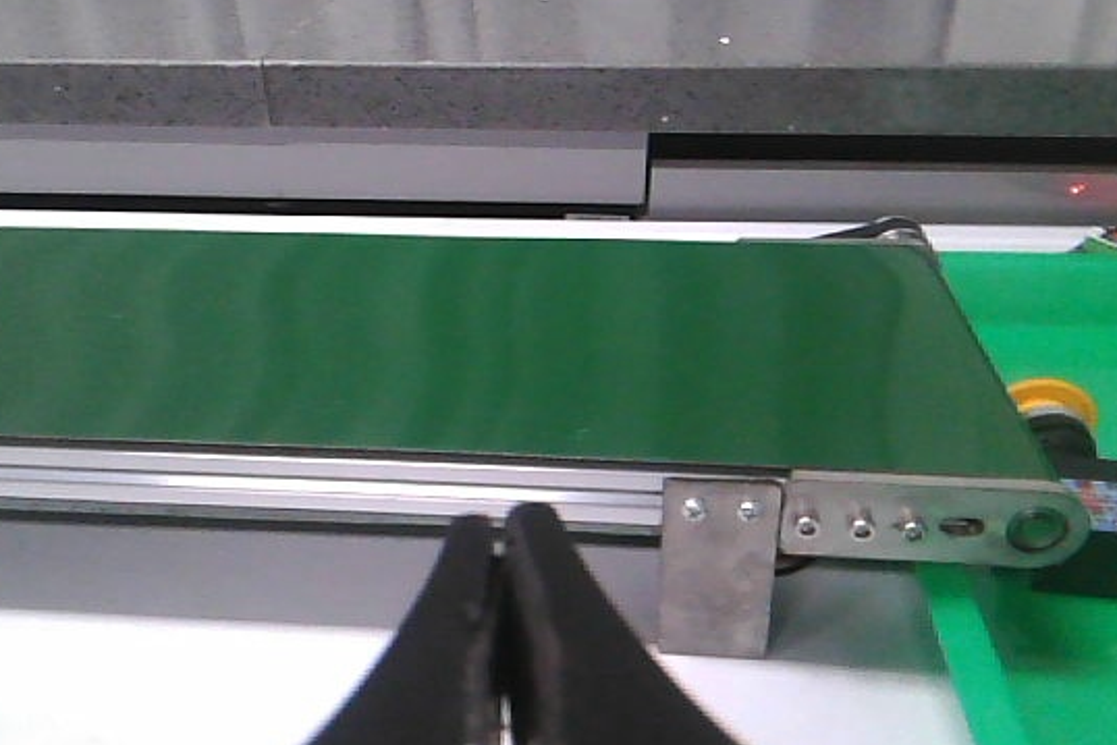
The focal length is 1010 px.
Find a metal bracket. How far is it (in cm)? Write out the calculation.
Pixel: (721, 561)
Edge pixels: (660, 565), (774, 571)
Apparent size = √((774 - 660)² + (571 - 565)²) = 114 px
Physical size ≈ 3.3 cm
Distance from the camera = focal length · physical size / apparent size = 1010 · 3.3 / 114 = 29.2 cm
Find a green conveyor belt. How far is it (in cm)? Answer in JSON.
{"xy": [397, 345], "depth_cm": 35.6}
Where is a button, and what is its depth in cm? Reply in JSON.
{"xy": [1066, 422], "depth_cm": 36.4}
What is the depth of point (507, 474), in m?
0.300
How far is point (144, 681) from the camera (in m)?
0.322
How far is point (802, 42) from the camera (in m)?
0.572
